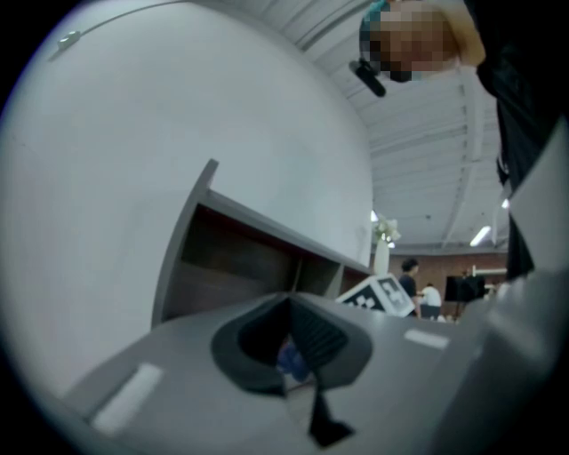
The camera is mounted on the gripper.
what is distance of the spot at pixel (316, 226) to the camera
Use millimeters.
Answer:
465
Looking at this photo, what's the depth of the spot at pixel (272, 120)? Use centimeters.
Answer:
37.5
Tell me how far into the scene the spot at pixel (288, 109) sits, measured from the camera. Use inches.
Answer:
16.8
